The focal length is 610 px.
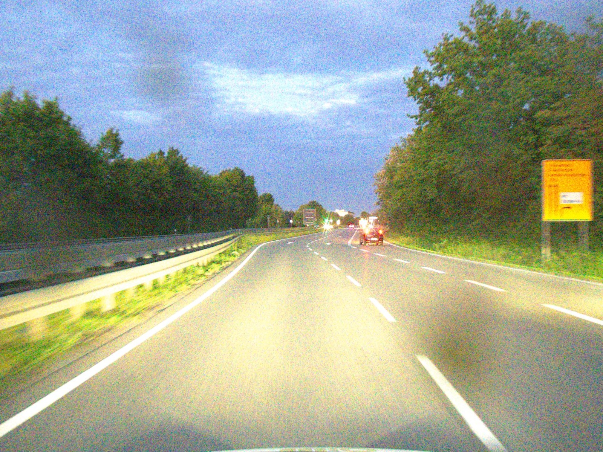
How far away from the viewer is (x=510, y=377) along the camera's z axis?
6.44m

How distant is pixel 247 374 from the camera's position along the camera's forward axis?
650cm

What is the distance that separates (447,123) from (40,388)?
47047mm

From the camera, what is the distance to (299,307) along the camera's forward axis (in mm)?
11739

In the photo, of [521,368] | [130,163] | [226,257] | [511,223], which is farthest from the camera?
[130,163]

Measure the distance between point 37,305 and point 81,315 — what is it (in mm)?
2144

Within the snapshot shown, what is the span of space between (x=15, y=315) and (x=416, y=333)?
553 cm

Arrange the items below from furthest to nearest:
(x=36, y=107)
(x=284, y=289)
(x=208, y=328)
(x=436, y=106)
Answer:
(x=436, y=106)
(x=36, y=107)
(x=284, y=289)
(x=208, y=328)

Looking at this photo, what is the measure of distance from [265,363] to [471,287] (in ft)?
36.8

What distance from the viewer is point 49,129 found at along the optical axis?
4221 centimetres

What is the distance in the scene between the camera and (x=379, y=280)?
18.4 m

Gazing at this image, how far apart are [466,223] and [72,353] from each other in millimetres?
44780

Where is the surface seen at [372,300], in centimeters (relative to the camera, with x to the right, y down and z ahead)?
(155, 154, 1321)

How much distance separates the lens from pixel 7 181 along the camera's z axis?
1582 inches

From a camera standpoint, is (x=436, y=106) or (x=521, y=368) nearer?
(x=521, y=368)

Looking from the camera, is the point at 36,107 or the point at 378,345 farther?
the point at 36,107

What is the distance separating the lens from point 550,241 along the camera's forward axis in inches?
1242

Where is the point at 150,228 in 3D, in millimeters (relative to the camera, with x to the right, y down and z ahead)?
(-17649, 215, 71053)

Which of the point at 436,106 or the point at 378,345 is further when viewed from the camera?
the point at 436,106

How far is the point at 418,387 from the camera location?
240 inches

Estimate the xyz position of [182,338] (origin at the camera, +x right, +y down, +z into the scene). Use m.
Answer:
(-1.62, 1.45, 8.25)

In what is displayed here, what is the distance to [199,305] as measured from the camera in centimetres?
1163

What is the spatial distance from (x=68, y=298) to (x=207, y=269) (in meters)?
13.1
